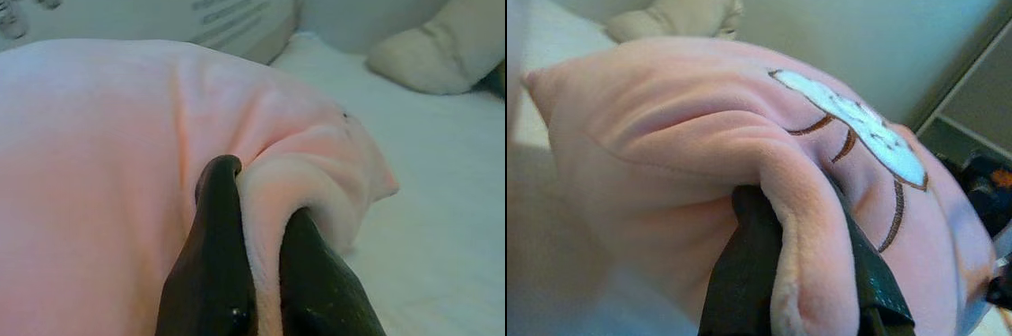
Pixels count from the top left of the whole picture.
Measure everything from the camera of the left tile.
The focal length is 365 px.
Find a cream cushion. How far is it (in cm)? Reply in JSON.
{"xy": [441, 38], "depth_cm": 79.8}
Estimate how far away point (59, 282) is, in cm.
7.0
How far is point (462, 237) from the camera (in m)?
0.45
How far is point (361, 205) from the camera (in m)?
0.13
